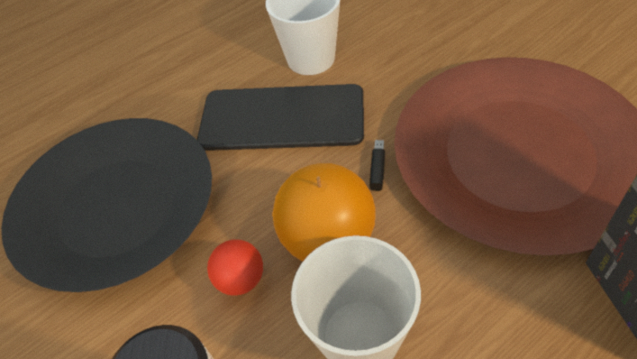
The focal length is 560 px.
The ball near [235, 267] nearer to the lens than the plug near [377, 166]? (yes/no)
Yes.
the depth at point [417, 129]?
About 51.2 cm.
Can you tell how far the phone near [283, 117] is from the camera?
About 54.4 cm.
Please estimate how far point [417, 129] lies from the plug near [377, 166].
About 5.6 cm.
Find the real distance, not the image one, between the ball near [235, 267] and the cup near [308, 36].
About 24.4 cm.
Point [530, 113] — depth?
About 52.2 cm.
